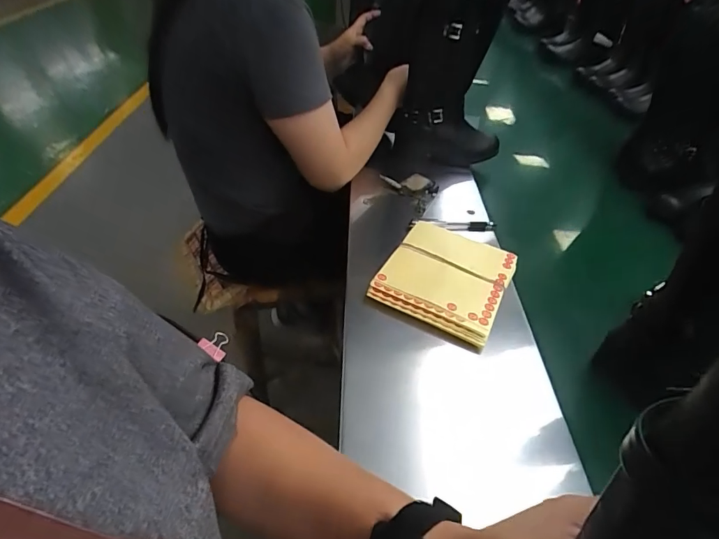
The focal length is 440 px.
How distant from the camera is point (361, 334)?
1.167 meters

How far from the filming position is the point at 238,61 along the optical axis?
0.635m

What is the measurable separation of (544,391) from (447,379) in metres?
0.224

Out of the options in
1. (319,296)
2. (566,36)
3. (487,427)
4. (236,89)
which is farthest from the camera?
(566,36)

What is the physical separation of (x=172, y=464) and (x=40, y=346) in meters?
0.086

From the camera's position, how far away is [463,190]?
1.056 meters

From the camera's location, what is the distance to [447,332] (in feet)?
1.789

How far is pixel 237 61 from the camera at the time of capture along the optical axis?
0.635 meters

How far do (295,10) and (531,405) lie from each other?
88.4 cm

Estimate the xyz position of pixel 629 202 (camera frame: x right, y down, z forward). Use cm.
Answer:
(58.6, -14.5, 95.6)

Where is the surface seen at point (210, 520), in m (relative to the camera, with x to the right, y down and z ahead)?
(-0.078, 0.131, 0.230)

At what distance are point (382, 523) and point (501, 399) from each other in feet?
2.739

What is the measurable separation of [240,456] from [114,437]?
12.3 centimetres

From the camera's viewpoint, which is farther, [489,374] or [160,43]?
[489,374]

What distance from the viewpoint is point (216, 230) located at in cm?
84.4

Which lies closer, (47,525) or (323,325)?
(47,525)

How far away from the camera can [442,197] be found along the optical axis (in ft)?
3.538

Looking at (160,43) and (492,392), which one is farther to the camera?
(492,392)

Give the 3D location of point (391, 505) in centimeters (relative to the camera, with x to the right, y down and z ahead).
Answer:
(2.0, 14.5, 26.9)

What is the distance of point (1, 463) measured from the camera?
163mm

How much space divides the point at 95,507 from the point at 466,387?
97.1cm

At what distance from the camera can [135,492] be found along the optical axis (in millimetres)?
204

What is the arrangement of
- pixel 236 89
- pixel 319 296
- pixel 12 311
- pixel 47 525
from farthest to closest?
1. pixel 319 296
2. pixel 236 89
3. pixel 12 311
4. pixel 47 525
